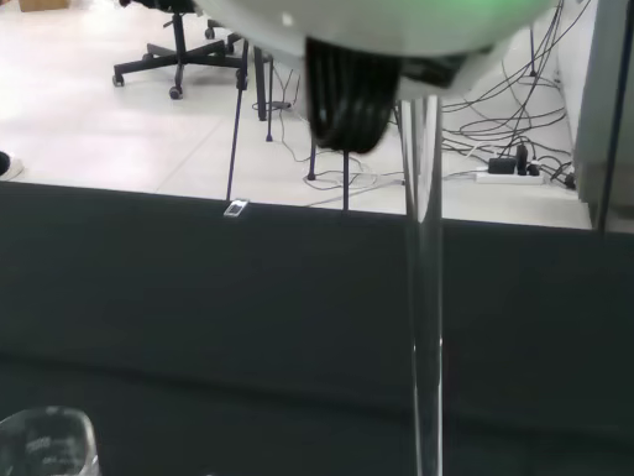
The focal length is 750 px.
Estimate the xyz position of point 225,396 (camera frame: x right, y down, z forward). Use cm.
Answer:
(-7.5, 13.1, 61.9)

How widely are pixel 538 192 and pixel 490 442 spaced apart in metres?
2.159

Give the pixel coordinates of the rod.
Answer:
(426, 323)

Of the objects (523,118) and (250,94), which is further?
(250,94)

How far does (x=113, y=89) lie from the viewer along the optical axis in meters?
3.720

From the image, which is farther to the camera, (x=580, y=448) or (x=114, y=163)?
(x=114, y=163)

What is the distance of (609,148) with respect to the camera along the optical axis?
86.95 inches

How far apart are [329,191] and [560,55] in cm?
169.4

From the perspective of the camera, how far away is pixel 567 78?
3336 mm

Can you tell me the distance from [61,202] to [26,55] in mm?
3721

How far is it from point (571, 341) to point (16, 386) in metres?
0.481

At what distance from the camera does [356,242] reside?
0.839 meters

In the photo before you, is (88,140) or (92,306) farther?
(88,140)

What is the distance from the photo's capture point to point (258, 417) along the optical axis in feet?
1.962

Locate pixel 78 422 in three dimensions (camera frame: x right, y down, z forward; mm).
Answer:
(-148, 115, 468)

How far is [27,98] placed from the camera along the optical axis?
3.637 m

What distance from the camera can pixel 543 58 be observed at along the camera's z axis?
12.654 feet

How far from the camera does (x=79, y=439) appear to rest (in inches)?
18.63
